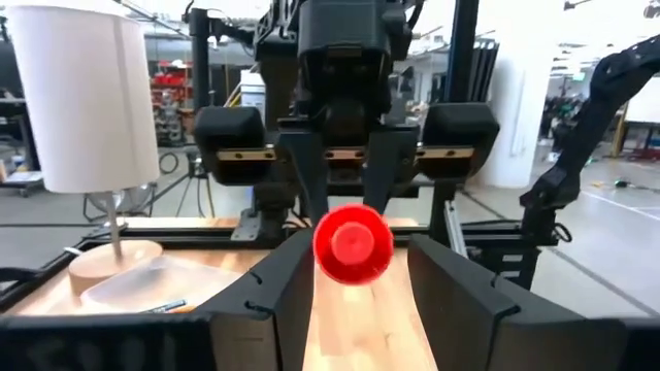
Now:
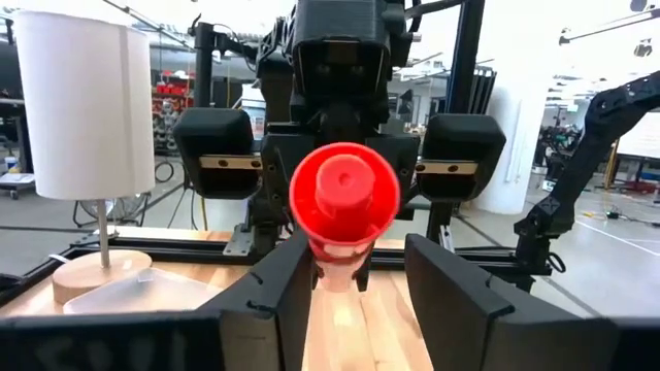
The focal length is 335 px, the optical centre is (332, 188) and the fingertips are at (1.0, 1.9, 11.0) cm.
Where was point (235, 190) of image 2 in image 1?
[249, 178]
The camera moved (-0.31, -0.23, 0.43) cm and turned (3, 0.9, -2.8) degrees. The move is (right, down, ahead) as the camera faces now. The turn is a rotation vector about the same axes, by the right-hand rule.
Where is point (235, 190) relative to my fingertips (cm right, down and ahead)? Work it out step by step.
Match in image 1: (249, 178)
Lens distortion: small
Without the rotation = (249, 178) rotated by (-3, -0.9, 2.8) degrees = (244, 191)
Shift in x = 244 - 235 = 9 px, too small to triangulate
Estimated depth ≈ 21.7 cm
Right of the camera = (x - centre x) · depth / focal length = (235 - 332) · 21.7 / 335 = -6.3 cm
Down from the camera = (y - centre y) · depth / focal length = (190 - 188) · 21.7 / 335 = 0.1 cm
From the fingertips = (right, down, depth) - fingertips = (-6.3, 0.1, 21.7) - (1.0, 1.9, 11.0) = (-7.3, -1.8, 10.7) cm
Between the fingers? no
